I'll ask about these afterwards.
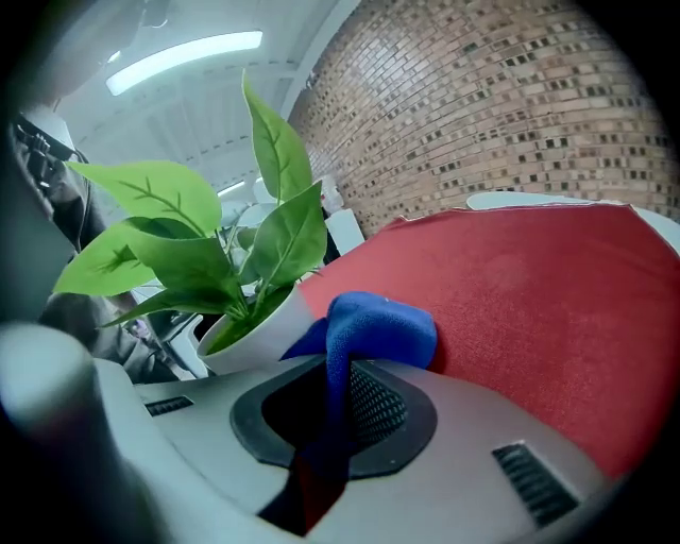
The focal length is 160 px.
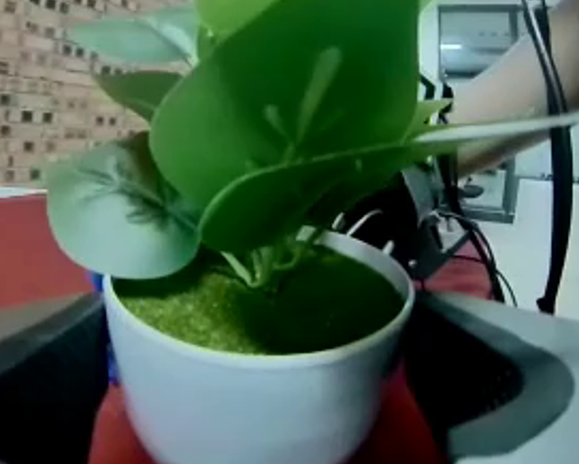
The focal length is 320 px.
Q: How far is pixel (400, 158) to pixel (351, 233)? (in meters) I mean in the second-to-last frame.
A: 1.18 m
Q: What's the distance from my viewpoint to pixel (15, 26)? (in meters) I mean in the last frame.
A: 1.01 m
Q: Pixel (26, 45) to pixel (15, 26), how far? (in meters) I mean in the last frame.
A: 0.11 m
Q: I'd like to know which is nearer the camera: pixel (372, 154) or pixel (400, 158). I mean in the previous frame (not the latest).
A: pixel (400, 158)
